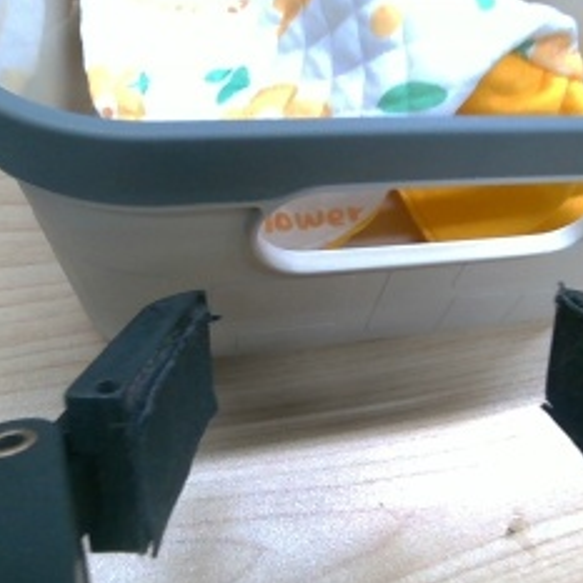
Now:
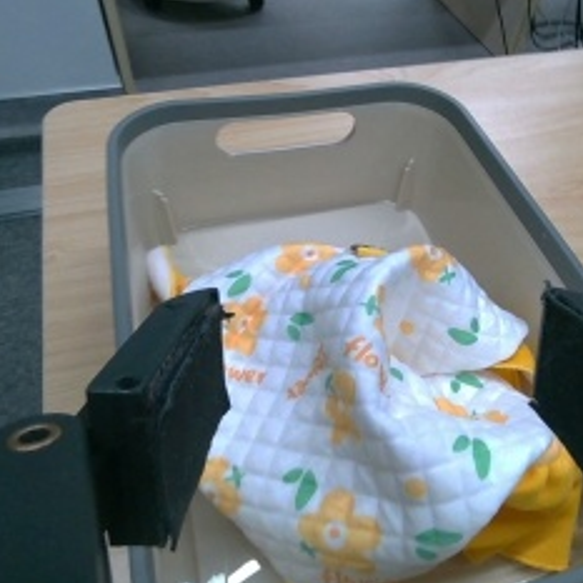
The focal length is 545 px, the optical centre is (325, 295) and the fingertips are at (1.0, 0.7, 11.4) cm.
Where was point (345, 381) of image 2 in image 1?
out of view
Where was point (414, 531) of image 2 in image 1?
[374, 95]
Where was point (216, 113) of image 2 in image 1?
out of view
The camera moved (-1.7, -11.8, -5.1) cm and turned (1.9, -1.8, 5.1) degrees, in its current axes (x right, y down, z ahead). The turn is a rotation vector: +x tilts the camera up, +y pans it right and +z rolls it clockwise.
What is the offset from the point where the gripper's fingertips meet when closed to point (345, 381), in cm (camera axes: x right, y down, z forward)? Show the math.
Same point in image 1: out of view, so can't triangulate
Depth ≈ 18.7 cm
Right of the camera = (x - centre x) * depth / focal length = (345 - 325) * 18.7 / 545 = 0.7 cm
Down from the camera = (y - centre y) * depth / focal length = (381 - 295) * 18.7 / 545 = 3.0 cm
Offset = (right, down, depth) - fingertips = (0.7, 3.0, 18.7) - (1.0, 0.7, 11.4) = (-0.3, 2.3, 7.3) cm
Would the fingertips close on that exact spot? no
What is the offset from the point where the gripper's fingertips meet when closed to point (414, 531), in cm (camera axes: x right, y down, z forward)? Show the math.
Same point in image 1: (374, 95)
Lens distortion: small
Corrected for the turn = (374, 95) rotated by (-1.9, 1.8, -5.1) degrees = (374, 110)
Parallax in y = 110 - 531 = -421 px
Pixels from centre = 110 - 295 = -185 px
Depth = (focal length * move down - pixels from centre * move ahead) / parallax = (545 * (-11.8) - (-185) * (-5.1)) / (-421) = (-6431 - 943.5) / (-421) = -7374.5 / (-421) = 17.5 cm
Right of the camera = (x - centre x) * depth / focal length = (414 - 325) * 17.5 / 545 = 2.9 cm
Down from the camera = (y - centre y) * depth / focal length = (531 - 295) * 17.5 / 545 = 7.6 cm
Offset = (right, down, depth) - fingertips = (2.9, 7.6, 17.5) - (1.0, 0.7, 11.4) = (1.9, 6.9, 6.1) cm
Would the fingertips close on that exact spot? no
